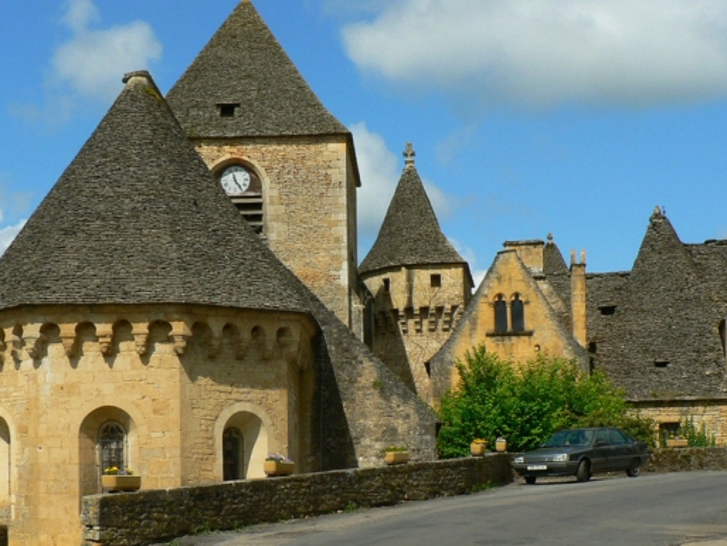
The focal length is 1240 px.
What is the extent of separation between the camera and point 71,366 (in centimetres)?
2298

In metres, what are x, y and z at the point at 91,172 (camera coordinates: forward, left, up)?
(25.55, 5.61, 2.08)

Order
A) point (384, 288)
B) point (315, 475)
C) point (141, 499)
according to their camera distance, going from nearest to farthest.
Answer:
point (141, 499) < point (315, 475) < point (384, 288)

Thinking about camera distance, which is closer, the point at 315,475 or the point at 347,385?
the point at 315,475

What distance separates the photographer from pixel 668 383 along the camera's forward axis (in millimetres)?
40449

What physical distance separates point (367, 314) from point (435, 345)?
10.3 meters

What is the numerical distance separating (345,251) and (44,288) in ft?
44.9

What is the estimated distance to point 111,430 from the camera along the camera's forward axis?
75.9ft

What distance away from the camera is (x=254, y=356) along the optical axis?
24248 mm

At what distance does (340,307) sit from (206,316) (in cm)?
1249

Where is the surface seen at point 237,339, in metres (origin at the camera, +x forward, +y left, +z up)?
(23.76, 2.41, -1.27)

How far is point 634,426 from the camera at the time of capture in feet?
121

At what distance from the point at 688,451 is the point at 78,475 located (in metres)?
17.0

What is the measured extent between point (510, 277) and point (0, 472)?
20.9 metres

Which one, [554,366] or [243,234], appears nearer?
[243,234]

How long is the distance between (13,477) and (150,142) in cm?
755

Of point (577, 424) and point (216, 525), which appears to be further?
point (577, 424)

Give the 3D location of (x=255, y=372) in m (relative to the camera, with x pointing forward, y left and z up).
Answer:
(24.23, 2.10, -1.93)

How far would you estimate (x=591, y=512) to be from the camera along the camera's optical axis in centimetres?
1989

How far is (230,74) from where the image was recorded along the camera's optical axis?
3813 cm

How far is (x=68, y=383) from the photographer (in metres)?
22.9

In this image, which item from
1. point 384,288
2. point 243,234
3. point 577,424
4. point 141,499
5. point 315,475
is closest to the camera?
point 141,499

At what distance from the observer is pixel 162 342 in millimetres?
22973
